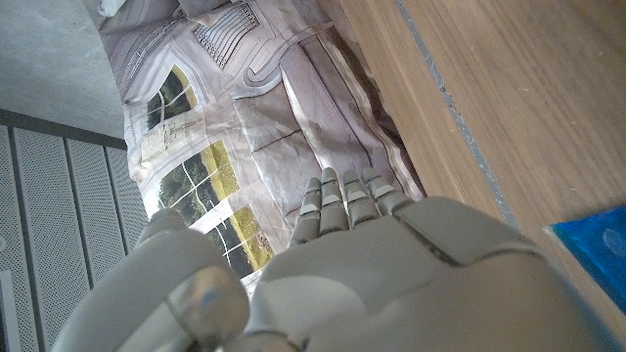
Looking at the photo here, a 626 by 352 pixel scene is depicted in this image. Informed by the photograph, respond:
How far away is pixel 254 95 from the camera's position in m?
0.653

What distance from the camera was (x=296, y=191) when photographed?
0.574 metres

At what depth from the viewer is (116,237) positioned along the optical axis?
1292 millimetres

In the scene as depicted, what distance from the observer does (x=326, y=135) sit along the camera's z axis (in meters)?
0.582

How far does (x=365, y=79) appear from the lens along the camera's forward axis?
0.577 m

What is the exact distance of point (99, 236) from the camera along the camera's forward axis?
47.93 inches

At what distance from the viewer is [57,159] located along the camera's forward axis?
3.849 feet

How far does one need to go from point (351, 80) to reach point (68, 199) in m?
1.529

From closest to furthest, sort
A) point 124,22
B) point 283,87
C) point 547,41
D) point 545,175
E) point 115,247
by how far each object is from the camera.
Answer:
point 547,41 → point 545,175 → point 283,87 → point 124,22 → point 115,247

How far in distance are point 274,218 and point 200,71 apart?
1.677ft

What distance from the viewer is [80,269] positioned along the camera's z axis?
1.101 m

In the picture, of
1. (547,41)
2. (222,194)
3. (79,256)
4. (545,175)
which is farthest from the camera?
(79,256)

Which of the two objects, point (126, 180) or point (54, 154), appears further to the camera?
point (126, 180)

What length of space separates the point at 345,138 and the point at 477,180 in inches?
12.82

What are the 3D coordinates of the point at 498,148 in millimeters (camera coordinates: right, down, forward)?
(203, -32, 233)

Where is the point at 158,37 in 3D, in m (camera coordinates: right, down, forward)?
(-0.489, -0.432, 0.717)

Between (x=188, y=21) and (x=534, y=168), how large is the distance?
2.876ft

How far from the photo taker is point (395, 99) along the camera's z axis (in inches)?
18.85

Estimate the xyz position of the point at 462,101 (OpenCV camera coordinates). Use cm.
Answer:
(18.4, -8.8, 26.1)

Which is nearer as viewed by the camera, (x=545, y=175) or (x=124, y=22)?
(x=545, y=175)

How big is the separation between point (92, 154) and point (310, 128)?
4.922 feet

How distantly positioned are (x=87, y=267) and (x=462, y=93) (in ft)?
5.424

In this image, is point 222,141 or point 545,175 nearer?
point 545,175
